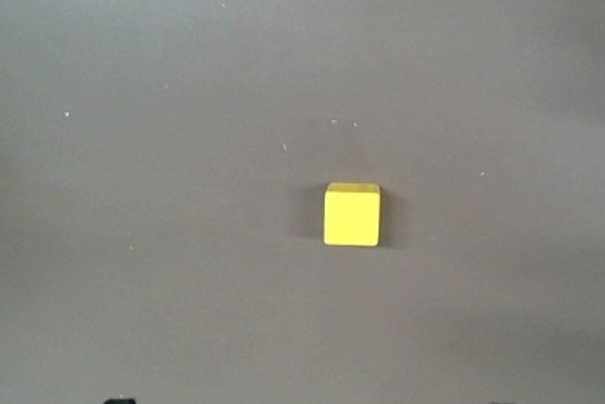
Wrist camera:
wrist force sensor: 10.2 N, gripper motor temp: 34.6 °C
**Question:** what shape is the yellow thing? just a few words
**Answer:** a cube with rounded edges

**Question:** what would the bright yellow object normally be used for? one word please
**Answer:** play

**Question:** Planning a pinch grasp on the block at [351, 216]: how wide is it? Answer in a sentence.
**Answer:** For the block at [351, 216], the width is 53mm.

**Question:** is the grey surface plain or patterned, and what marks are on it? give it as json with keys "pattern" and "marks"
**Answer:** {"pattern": "plain", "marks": "a few small pale specks"}

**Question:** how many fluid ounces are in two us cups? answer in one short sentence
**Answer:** there are 16 us fluid ounces in two us cups.

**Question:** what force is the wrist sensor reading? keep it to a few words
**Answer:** 10.2 N

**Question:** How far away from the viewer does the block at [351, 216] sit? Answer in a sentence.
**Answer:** The block at [351, 216] appears at a camera distance of 543mm.

